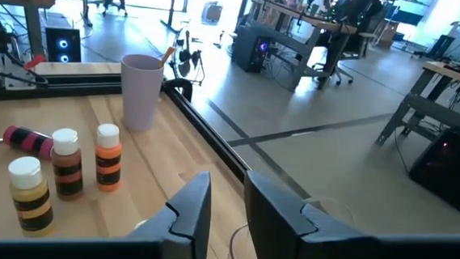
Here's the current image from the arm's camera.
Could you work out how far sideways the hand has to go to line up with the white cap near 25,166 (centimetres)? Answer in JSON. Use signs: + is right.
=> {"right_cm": -19.4}
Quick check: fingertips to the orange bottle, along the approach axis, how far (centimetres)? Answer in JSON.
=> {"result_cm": 21.9}
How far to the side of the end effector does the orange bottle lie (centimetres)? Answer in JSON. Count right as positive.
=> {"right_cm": -14.1}
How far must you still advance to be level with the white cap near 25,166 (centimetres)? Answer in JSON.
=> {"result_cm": 13.8}
